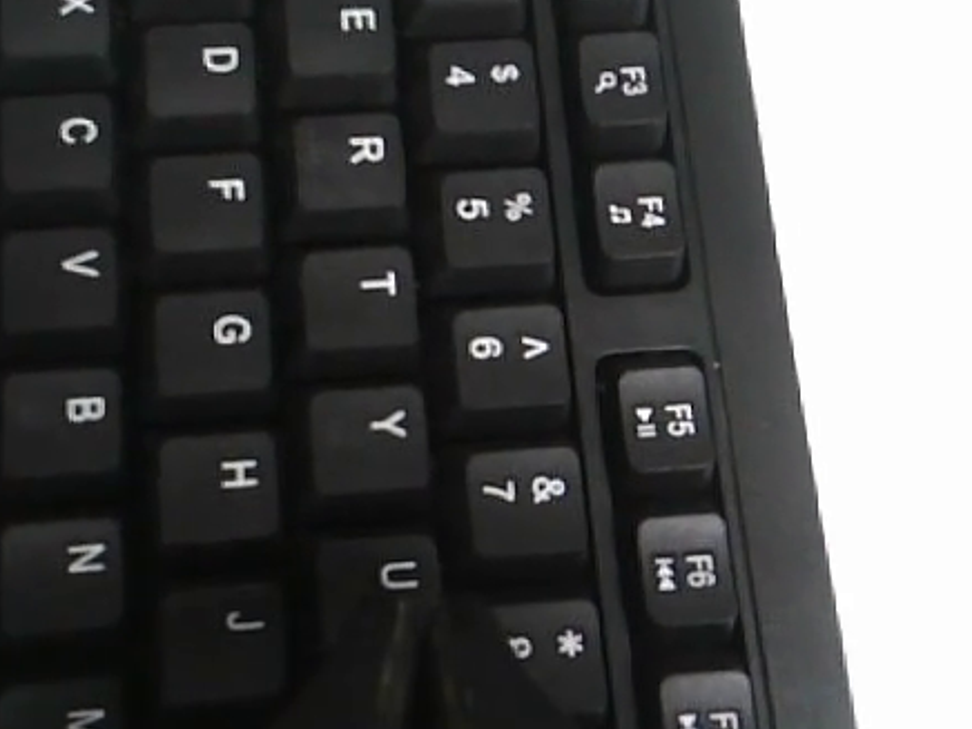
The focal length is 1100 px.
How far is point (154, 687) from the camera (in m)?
0.13
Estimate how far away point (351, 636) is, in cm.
10.4
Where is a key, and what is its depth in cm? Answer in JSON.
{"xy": [351, 168], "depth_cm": 14.7}
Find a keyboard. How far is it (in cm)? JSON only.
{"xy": [188, 290], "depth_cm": 14.4}
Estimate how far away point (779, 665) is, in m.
0.14
